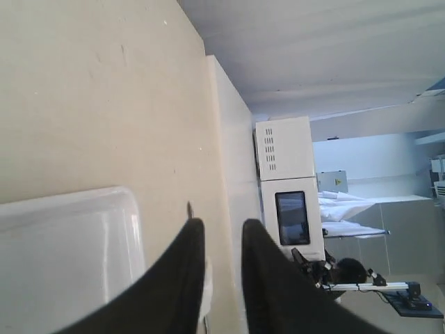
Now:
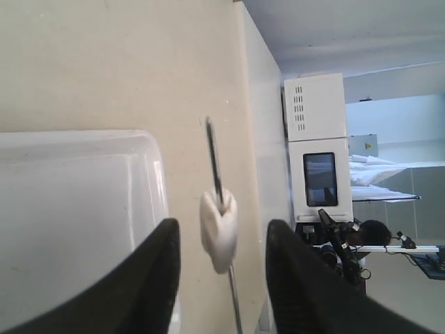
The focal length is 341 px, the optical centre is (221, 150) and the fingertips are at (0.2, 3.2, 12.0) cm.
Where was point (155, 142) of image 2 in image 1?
[133, 196]
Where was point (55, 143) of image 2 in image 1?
[45, 208]
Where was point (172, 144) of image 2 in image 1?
[148, 195]
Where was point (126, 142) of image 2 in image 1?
[107, 199]
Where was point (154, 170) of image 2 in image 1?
[132, 223]
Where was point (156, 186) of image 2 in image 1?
[133, 238]
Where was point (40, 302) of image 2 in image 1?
out of view
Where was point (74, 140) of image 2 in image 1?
[61, 203]
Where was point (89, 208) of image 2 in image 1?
[71, 265]
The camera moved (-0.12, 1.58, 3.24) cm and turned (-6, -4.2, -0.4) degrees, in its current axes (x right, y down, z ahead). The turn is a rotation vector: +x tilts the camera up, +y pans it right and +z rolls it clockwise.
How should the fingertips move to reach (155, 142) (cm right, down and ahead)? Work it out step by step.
In image 1: (133, 196)
Lens distortion: small
Without the rotation = (133, 196) rotated by (6, 4.2, 0.4) degrees = (160, 159)
Parallax in y = 159 - 142 = 17 px
Pixels from centre = 159 - 150 = 9 px
Depth = (focal length × move down - pixels from centre × move ahead) / parallax = (341 × 1.58 - 9 × 3.24) / 17 = (538.78 - 29.16) / 17 = 509.62 / 17 = 30.0 cm
Right of the camera = (x - centre x) × depth / focal length = (155 - 221) × 30.0 / 341 = -5.8 cm
Down from the camera = (y - centre y) × depth / focal length = (142 - 150) × 30.0 / 341 = -0.7 cm
From the fingertips = (right, down, depth) - fingertips = (-5.8, -0.7, 30.0) - (0.2, 3.2, 12.0) = (-6.0, -3.9, 18.0) cm
Is that point where the fingertips would close? no
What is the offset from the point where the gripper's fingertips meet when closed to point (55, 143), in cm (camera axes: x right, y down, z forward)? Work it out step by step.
In image 1: (45, 208)
Lens distortion: small
Without the rotation = (45, 208) rotated by (6, 4.2, 0.4) degrees = (77, 169)
Parallax in y = 169 - 143 = 26 px
Pixels from centre = 169 - 150 = 19 px
Depth = (focal length × move down - pixels from centre × move ahead) / parallax = (341 × 1.58 - 19 × 3.24) / 26 = (538.78 - 61.56) / 26 = 477.22 / 26 = 18.4 cm
Right of the camera = (x - centre x) × depth / focal length = (55 - 221) × 18.4 / 341 = -9.0 cm
Down from the camera = (y - centre y) × depth / focal length = (143 - 150) × 18.4 / 341 = -0.4 cm
From the fingertips = (right, down, depth) - fingertips = (-9.0, -0.4, 18.4) - (0.2, 3.2, 12.0) = (-9.2, -3.6, 6.4) cm
Is that point where the fingertips would close? no
